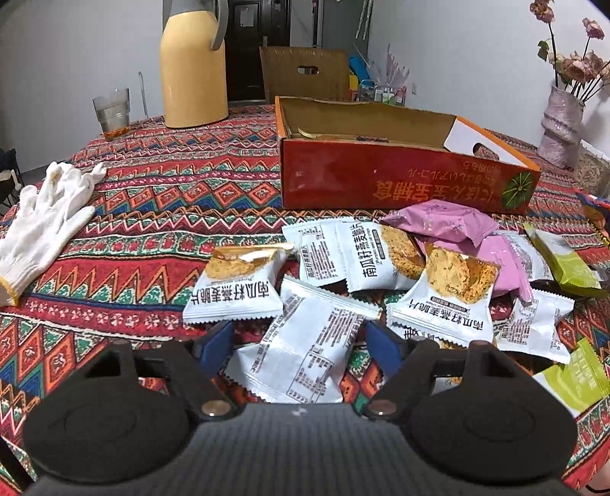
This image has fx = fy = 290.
Along the camera's viewing axis, the white snack packet @ (x=305, y=351) is 13.3 centimeters out.
The picture puts the spot at (x=230, y=278) at a depth of 16.7 centimeters.
Looking through the camera, the spot at (x=511, y=294) is about 17.9 centimeters away.
Between the spot at (x=356, y=250) and the spot at (x=289, y=111), the one lying at greater depth is the spot at (x=289, y=111).
The segment joining the white snack packet @ (x=305, y=351) and the spot at (x=260, y=29) has a length of 494.1 centimeters.
The distance between the camera and the spot at (x=115, y=197) comes out to 28.8 centimeters.
